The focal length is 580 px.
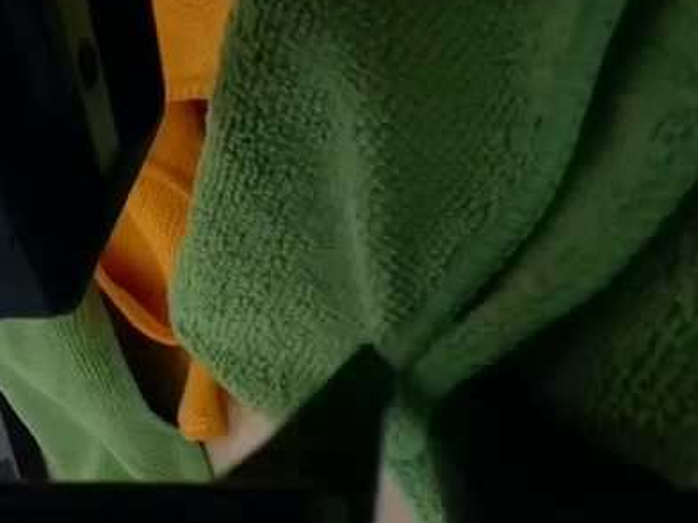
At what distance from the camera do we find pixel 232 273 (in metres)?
0.106

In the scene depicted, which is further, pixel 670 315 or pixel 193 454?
pixel 193 454

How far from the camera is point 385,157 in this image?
83 mm

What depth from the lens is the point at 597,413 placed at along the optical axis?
3.03 inches

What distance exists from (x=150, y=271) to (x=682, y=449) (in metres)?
0.160

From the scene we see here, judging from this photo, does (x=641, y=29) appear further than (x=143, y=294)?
No

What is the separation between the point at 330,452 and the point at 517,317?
0.033 meters

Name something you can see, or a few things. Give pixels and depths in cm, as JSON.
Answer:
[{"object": "green towel", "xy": [399, 388], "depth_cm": 9.7}]

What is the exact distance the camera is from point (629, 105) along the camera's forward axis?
65mm

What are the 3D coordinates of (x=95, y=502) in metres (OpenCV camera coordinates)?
(-0.015, 0.014, 0.034)

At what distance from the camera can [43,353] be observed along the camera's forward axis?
0.637 feet

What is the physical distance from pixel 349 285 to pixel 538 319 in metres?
0.032

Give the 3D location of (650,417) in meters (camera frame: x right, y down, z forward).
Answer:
(0.039, 0.020, 0.072)

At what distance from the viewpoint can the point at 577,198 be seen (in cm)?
7.2

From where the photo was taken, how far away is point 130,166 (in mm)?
90

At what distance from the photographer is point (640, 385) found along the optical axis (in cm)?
7.2

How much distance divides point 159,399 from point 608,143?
0.187 meters

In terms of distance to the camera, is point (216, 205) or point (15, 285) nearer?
point (15, 285)
